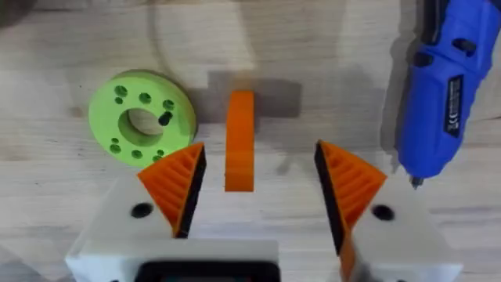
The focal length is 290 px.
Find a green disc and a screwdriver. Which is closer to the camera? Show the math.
Green disc: pixel (138, 89), depth ~ 22.7 cm
Screwdriver: pixel (452, 57), depth ~ 19.7 cm
Comparison: 19.7 < 22.7
Closer: screwdriver
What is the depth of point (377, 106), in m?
0.26
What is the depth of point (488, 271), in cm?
37.3
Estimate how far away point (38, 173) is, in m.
0.29
